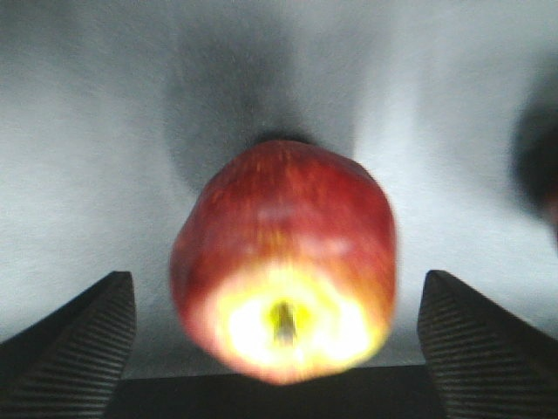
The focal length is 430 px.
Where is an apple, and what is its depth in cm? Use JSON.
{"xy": [283, 255], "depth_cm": 11.1}
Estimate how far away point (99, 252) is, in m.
0.20
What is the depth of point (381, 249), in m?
0.12
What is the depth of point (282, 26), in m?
0.16
